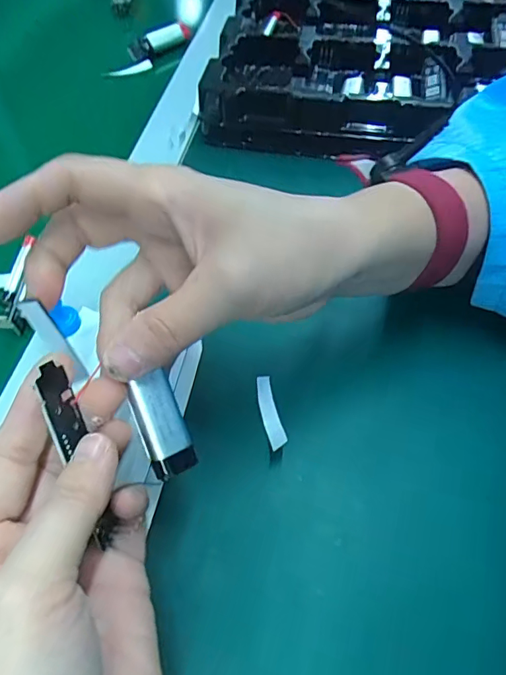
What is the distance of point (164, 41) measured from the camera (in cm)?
47.7

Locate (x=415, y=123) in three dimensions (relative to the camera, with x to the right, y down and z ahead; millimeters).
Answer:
(115, -152, 343)

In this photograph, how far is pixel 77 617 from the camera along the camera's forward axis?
0.417ft

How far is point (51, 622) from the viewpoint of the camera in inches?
4.75

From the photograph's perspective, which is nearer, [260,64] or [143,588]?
[143,588]

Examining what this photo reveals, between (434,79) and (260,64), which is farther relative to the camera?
(260,64)

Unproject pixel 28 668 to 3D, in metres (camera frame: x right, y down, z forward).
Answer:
(-0.053, 0.078, 0.114)

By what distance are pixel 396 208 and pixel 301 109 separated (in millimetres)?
180

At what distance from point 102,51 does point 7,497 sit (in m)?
1.065

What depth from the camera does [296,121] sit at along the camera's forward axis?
1.162ft

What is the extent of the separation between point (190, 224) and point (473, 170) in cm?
13.7

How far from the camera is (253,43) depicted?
407mm

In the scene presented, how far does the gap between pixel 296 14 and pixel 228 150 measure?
0.578ft

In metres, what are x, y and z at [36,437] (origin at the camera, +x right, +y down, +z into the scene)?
(-0.074, 0.034, 0.165)

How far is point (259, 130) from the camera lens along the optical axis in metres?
0.367

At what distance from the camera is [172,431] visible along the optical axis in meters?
0.184

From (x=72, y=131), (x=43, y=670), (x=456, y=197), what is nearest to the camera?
(x=43, y=670)

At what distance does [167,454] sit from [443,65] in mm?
360

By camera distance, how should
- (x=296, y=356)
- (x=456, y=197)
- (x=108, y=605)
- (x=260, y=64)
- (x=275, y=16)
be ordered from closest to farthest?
(x=108, y=605) < (x=456, y=197) < (x=296, y=356) < (x=260, y=64) < (x=275, y=16)

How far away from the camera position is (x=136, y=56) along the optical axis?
0.481 meters

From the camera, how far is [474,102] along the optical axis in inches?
11.23

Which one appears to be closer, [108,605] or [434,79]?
[108,605]

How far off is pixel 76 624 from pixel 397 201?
19.1cm
